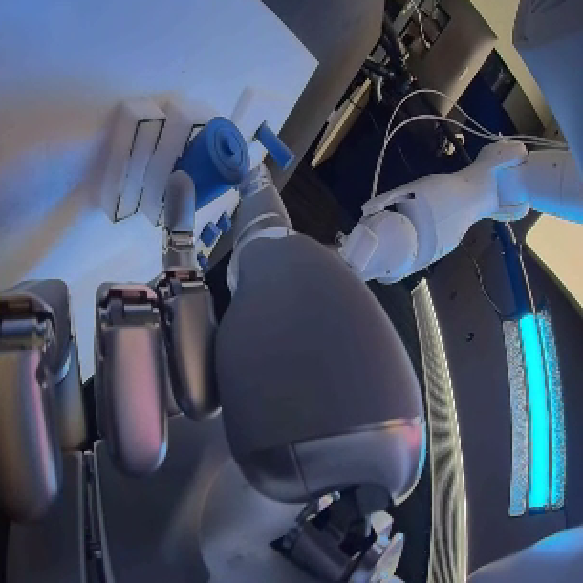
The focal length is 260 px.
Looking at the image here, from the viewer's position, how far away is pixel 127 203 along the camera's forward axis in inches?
4.53

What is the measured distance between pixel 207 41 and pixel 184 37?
0.061 ft

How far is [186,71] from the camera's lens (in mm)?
106

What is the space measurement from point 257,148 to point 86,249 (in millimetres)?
204

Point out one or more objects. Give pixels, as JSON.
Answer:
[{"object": "short blue cylinder", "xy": [216, 148]}, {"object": "board", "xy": [21, 12]}]

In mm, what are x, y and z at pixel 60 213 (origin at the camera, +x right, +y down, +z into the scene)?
(-108, -28, 86)

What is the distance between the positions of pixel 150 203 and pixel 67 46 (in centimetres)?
9.1

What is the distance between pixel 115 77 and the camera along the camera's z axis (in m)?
0.071

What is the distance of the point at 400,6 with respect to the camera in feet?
3.193

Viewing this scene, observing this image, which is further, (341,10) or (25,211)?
(341,10)

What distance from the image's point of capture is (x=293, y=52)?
0.201 m

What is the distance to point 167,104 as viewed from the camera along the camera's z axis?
0.359ft

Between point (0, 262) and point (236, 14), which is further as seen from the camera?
point (236, 14)

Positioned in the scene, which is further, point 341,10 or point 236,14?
point 341,10

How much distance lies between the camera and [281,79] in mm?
218

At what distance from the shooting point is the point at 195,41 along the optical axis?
9.7cm

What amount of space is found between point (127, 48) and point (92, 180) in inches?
2.21

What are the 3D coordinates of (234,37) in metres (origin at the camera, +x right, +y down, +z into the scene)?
(-0.027, -0.120, 0.120)
